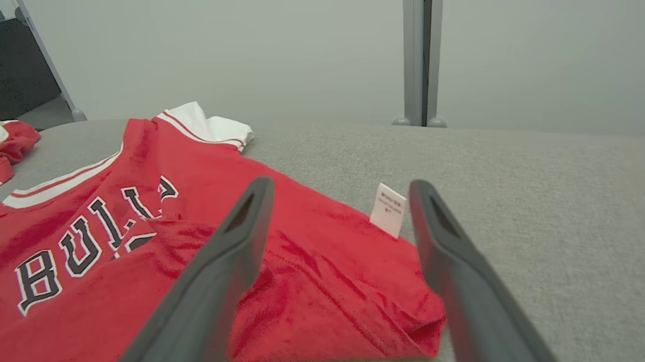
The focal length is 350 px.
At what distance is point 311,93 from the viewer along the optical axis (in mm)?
741

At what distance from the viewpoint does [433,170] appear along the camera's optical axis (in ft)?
1.02

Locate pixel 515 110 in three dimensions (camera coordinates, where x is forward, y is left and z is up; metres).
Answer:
(0.610, -0.357, 0.132)

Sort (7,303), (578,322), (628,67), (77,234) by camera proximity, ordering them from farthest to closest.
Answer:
(628,67), (77,234), (7,303), (578,322)

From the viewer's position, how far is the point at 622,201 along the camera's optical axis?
0.793 ft

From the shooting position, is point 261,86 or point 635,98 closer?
point 635,98

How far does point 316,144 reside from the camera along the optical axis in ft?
1.27

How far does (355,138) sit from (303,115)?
407 millimetres

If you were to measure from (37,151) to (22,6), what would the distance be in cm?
67.5

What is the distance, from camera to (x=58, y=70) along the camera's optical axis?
0.97 metres

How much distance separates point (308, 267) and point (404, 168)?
15.5 centimetres

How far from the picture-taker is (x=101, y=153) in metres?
0.44

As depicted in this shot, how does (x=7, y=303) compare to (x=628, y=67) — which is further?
(x=628, y=67)

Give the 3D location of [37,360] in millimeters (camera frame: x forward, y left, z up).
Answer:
(175, 141, -89)

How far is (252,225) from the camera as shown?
88 mm

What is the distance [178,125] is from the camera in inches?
15.78

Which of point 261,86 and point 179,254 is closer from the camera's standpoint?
point 179,254

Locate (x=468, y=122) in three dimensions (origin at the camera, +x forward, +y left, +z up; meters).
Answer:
(0.652, -0.286, 0.114)

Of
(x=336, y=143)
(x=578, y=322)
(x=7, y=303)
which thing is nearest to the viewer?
(x=578, y=322)

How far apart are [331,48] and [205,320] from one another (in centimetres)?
66.9

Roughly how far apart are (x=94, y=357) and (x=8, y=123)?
51.7cm

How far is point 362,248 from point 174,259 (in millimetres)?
115

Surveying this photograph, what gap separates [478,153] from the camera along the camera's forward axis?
329 millimetres
